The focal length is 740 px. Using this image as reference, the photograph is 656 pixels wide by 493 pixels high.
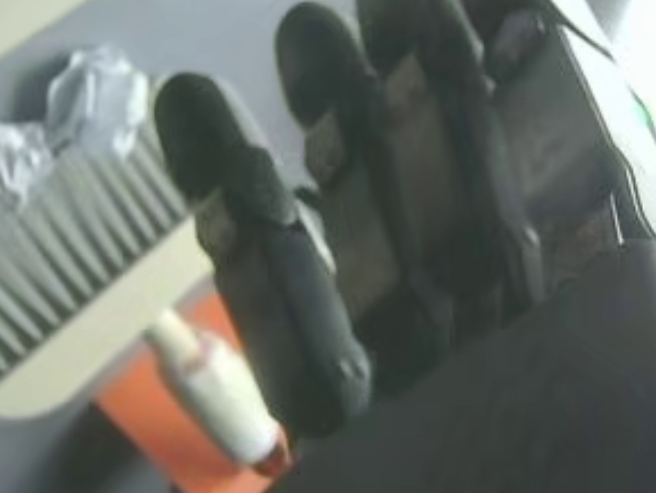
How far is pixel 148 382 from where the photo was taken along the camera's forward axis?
0.435 metres

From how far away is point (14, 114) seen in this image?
0.961 feet

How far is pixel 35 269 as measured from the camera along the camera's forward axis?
0.334 m

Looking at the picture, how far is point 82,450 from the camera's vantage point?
1.641 ft

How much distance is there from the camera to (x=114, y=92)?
302mm

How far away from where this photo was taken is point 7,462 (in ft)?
1.446

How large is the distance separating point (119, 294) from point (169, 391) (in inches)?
2.68

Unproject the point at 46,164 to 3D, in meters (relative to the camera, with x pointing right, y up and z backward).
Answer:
(-0.107, 0.031, -0.296)

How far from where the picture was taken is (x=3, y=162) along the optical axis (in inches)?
10.90

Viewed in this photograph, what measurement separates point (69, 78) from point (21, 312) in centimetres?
10.7

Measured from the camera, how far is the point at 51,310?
345 millimetres

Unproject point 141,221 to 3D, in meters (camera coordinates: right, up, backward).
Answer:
(-0.086, 0.012, -0.358)

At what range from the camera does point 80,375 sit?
36.2 centimetres

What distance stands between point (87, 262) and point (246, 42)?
0.430 feet

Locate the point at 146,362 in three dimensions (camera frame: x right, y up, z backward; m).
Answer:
(-0.101, -0.065, -0.426)
